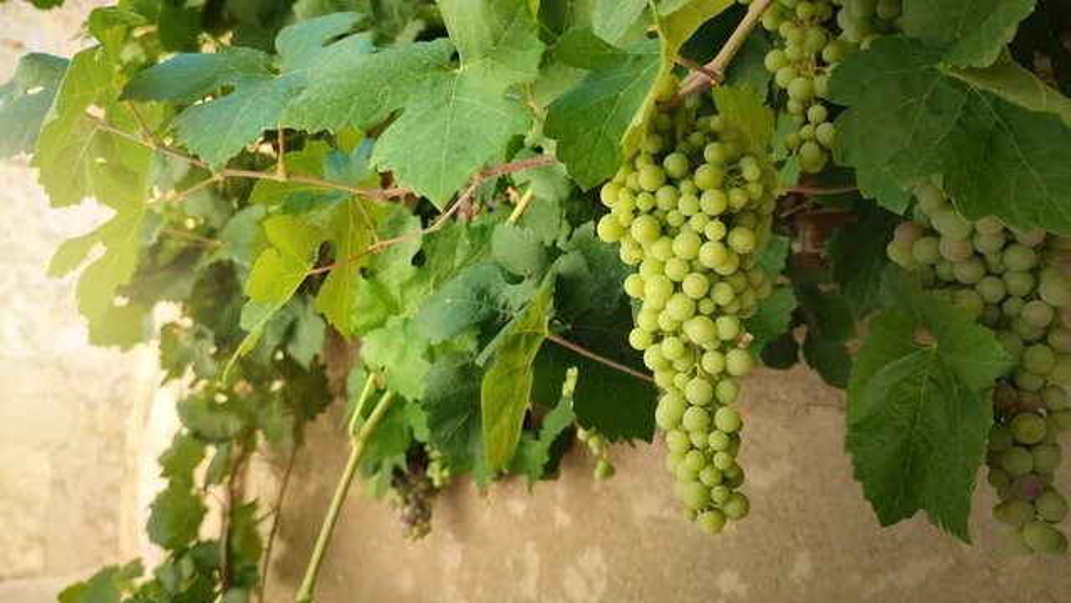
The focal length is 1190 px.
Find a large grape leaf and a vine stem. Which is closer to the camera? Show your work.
Large grape leaf: at (922, 411), depth ≈ 63.7 cm
Vine stem: at (599, 357), depth ≈ 79.2 cm
Depths: 63.7 < 79.2
Answer: large grape leaf
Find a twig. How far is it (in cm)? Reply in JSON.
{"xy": [443, 216], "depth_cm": 75.5}
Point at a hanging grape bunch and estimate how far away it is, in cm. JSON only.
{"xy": [696, 293], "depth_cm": 59.8}
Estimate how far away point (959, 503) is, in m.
0.605
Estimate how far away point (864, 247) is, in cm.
81.8
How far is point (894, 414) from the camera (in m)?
0.637
